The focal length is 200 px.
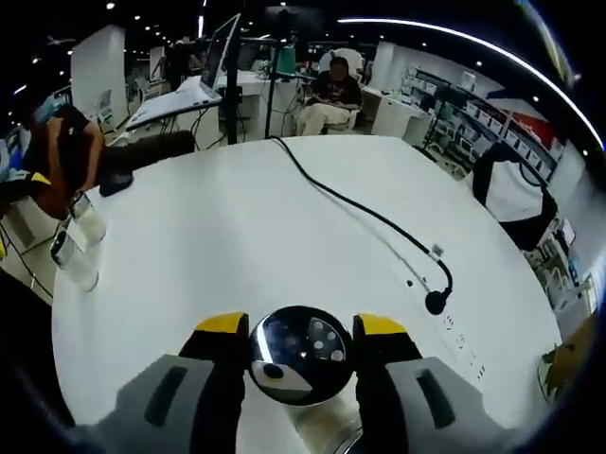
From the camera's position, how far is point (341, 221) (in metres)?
0.324

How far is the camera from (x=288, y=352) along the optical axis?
0.079 meters

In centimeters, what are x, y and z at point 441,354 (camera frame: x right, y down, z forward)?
(19.3, 17.4, 17.7)

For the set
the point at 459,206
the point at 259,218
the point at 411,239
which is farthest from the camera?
the point at 459,206

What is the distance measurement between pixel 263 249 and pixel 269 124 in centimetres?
168.6

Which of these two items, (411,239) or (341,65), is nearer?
(411,239)

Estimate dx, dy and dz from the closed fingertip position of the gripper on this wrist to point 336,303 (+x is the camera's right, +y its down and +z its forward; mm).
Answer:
(33, 37, 98)

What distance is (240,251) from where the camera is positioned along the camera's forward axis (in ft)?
0.847

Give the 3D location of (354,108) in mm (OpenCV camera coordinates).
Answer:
(567, -1236, 1761)

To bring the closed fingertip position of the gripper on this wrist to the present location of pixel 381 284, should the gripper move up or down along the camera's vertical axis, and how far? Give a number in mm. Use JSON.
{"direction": "down", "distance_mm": 24}

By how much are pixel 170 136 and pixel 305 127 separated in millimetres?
1265

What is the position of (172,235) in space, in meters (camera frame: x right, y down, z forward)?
(-0.190, 0.014, 0.254)

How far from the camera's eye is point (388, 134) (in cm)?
273.6

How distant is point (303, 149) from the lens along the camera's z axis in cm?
49.2

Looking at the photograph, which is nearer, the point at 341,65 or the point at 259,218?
the point at 259,218

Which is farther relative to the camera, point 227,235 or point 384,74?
point 384,74

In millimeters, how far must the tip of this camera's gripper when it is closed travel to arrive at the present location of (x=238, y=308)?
117

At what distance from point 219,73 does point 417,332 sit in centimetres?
63.8

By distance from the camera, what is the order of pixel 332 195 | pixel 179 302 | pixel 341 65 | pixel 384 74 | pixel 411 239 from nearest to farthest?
1. pixel 179 302
2. pixel 411 239
3. pixel 332 195
4. pixel 341 65
5. pixel 384 74

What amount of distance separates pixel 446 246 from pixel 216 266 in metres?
0.412

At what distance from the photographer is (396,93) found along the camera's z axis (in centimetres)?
270.9

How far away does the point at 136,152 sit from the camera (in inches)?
25.95

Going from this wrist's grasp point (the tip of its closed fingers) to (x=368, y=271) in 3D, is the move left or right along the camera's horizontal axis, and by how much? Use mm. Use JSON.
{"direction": "right", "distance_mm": 85}

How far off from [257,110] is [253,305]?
2.015 m

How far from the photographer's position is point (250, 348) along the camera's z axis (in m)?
0.081

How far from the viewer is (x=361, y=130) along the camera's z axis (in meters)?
3.034

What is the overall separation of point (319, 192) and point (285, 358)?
1.060ft
